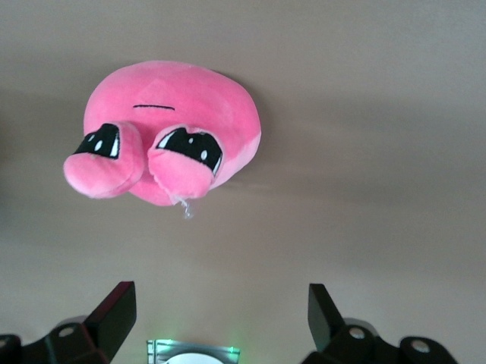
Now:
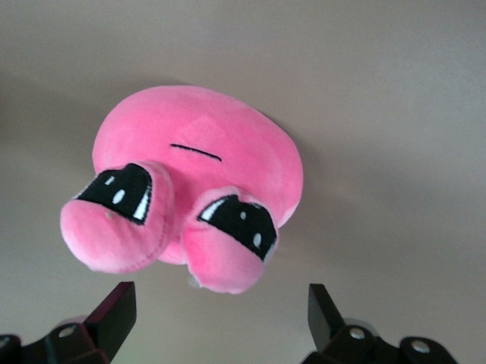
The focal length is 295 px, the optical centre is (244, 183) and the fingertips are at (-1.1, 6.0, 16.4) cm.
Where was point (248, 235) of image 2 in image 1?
[196, 152]
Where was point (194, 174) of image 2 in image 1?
[154, 123]
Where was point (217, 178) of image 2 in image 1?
[173, 122]
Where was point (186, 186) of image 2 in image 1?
[150, 133]
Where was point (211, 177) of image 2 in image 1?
[168, 123]
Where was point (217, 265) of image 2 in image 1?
[175, 175]
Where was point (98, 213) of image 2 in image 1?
[86, 158]
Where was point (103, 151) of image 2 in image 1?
[88, 126]
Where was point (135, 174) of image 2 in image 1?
[107, 128]
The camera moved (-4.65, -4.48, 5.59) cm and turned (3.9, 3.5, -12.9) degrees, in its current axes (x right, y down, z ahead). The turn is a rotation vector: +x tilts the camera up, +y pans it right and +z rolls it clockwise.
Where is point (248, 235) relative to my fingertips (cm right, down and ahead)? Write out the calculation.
Match in image 1: (196, 152)
Lens distortion: small
Corrected for the turn = (196, 152) rotated by (-3.9, -3.5, 12.9) degrees = (184, 160)
Disparity in y = 160 - 235 = -75 px
Pixels from centre = 160 - 183 = -23 px
Depth = (focal length * move down - pixels from centre * move ahead) / disparity = (295 * (-4.48) - (-23) * 5.59) / (-75) = (-1321.6 - (-128.57)) / (-75) = -1193.03 / (-75) = 15.9 cm
Right of the camera = (x - centre x) * depth / focal length = (248 - 244) * 15.9 / 295 = 0.2 cm
Down from the camera = (y - centre y) * depth / focal length = (235 - 183) * 15.9 / 295 = 2.8 cm
Offset = (right, down, depth) - fingertips = (0.2, 2.8, 15.9) - (-1.1, 6.0, 16.4) = (1.3, -3.2, -0.5) cm
Between the fingers? no
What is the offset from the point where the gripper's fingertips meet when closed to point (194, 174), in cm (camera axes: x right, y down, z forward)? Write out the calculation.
Match in image 1: (154, 123)
Lens distortion: small
Corrected for the turn = (154, 123) rotated by (-3.9, -3.5, 12.9) degrees = (149, 122)
Disparity in y = 122 - 174 = -52 px
Pixels from centre = 122 - 183 = -61 px
Depth = (focal length * move down - pixels from centre * move ahead) / disparity = (295 * (-4.48) - (-61) * 5.59) / (-52) = (-1321.6 - (-340.99)) / (-52) = -980.61 / (-52) = 18.9 cm
Right of the camera = (x - centre x) * depth / focal length = (194 - 244) * 18.9 / 295 = -3.2 cm
Down from the camera = (y - centre y) * depth / focal length = (174 - 183) * 18.9 / 295 = -0.6 cm
Offset = (right, down, depth) - fingertips = (-3.2, -0.6, 18.9) - (-1.1, 6.0, 16.4) = (-2.1, -6.6, 2.5) cm
Between the fingers? no
